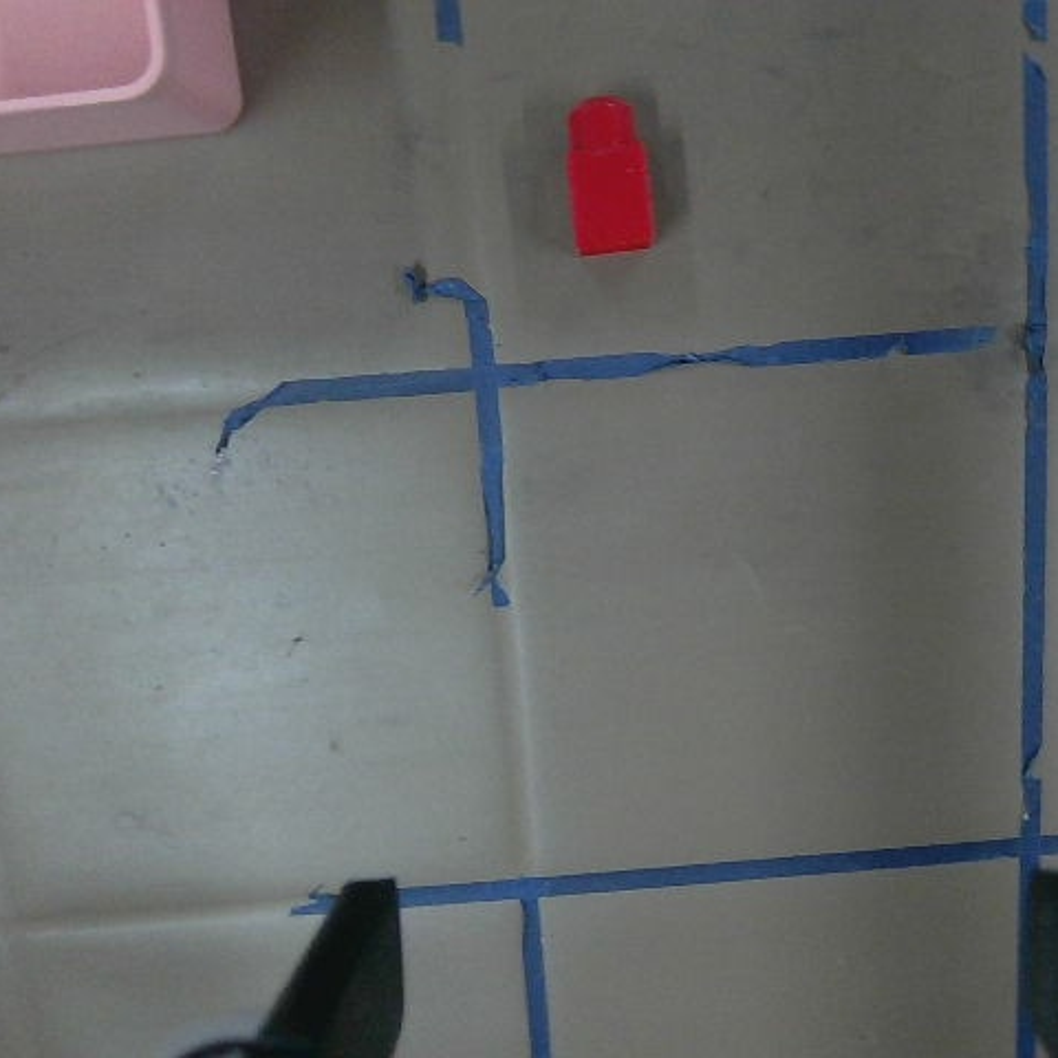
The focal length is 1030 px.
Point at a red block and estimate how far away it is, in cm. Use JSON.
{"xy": [609, 166], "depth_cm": 39.6}
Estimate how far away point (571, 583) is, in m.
0.46
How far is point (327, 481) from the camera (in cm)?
44.9
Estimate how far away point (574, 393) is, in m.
0.44
